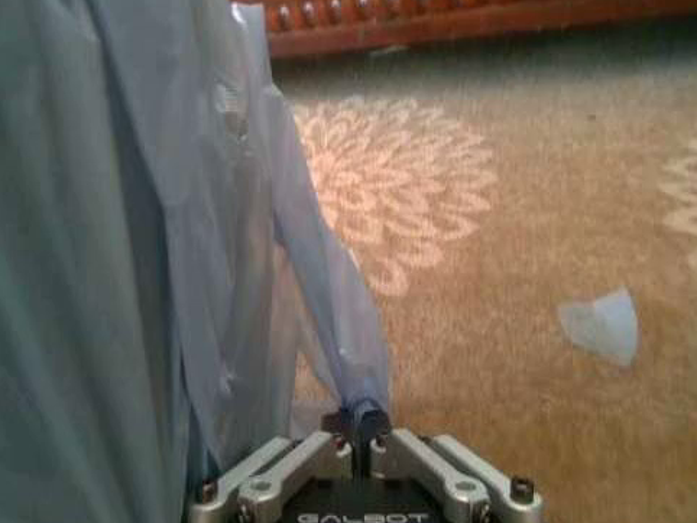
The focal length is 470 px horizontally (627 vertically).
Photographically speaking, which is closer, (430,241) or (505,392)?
(505,392)

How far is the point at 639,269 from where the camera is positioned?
15.67 inches

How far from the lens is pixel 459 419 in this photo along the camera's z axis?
32.4 cm

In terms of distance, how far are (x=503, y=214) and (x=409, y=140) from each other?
181 mm

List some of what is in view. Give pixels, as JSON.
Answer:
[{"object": "bag", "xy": [29, 247]}]

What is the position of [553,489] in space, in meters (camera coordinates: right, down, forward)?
(0.119, 0.100, 0.278)

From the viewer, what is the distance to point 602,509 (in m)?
0.266

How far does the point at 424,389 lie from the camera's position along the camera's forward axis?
1.134ft

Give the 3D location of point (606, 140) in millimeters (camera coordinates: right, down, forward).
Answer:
(292, -102, 549)

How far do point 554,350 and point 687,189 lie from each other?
0.746 ft

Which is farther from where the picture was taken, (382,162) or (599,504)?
(382,162)

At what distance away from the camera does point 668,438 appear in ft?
0.955

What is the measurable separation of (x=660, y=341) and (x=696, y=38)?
0.526 meters

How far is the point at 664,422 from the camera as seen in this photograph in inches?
11.77

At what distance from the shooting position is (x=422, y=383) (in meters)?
0.350

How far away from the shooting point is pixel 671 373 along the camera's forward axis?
32.3cm

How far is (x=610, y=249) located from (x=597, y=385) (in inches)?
5.26

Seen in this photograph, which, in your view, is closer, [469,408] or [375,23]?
[469,408]
